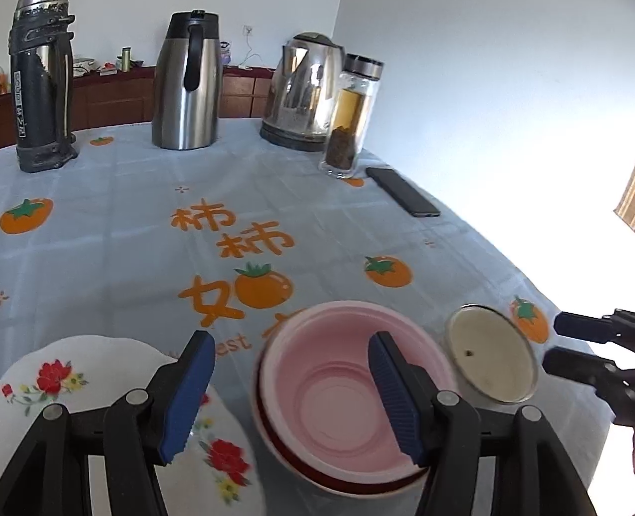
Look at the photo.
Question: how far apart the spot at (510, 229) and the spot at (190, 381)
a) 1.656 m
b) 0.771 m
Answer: a)

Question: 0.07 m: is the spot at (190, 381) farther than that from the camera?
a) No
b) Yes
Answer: b)

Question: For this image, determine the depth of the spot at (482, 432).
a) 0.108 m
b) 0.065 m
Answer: b)

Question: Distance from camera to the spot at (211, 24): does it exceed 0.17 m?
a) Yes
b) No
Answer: a)

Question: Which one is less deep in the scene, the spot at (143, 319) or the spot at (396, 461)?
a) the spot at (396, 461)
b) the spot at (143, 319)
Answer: a)

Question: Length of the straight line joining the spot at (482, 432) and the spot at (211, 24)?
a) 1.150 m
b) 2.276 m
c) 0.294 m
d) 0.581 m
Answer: d)

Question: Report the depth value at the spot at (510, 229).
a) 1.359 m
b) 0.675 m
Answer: a)

